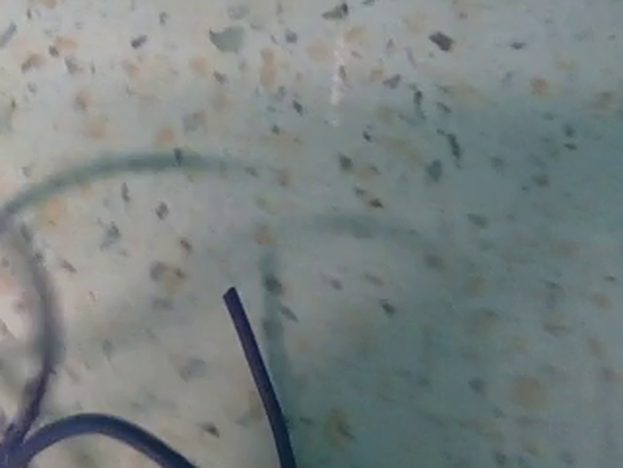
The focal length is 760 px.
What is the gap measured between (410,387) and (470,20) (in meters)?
0.047

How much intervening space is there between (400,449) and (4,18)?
0.078 m

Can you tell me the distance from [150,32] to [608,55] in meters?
0.058

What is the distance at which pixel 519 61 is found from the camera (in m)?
0.098

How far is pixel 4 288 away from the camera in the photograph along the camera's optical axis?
100mm

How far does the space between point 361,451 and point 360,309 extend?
1.8 centimetres

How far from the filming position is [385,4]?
0.100 meters

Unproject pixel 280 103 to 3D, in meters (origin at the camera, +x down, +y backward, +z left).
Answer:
(-0.017, -0.100, 0.004)

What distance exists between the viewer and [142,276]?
0.325ft

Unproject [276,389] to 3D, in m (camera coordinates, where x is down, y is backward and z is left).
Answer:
(0.020, -0.096, 0.005)

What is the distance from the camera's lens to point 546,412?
3.68 inches

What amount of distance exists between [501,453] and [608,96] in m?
0.046

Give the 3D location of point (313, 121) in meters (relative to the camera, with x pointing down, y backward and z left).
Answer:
(-0.014, -0.099, 0.000)

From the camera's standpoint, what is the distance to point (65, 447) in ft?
0.320

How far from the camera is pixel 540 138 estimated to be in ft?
0.318

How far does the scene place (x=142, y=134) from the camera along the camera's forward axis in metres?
0.101

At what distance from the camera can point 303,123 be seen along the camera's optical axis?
3.91 inches

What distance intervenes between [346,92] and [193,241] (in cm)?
2.8
